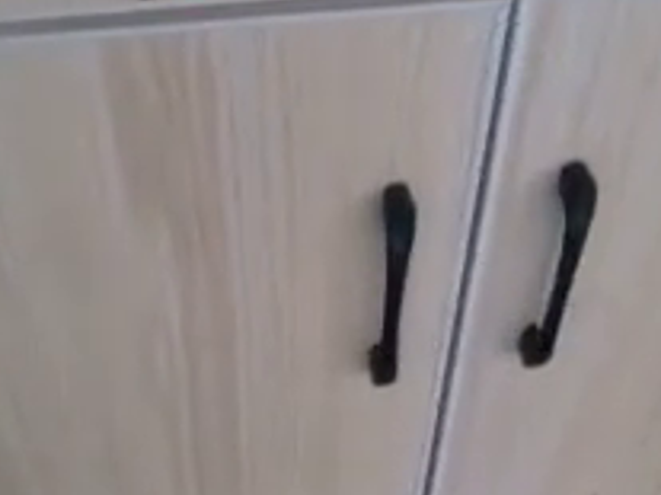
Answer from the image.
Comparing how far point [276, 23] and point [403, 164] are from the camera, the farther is point [403, 164].
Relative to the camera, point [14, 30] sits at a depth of 14.1 in.
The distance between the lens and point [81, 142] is 16.1 in.
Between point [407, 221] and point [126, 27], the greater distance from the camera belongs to point [407, 221].
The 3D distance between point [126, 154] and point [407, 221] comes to 4.9 in.
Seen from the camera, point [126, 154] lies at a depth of 16.4 in.
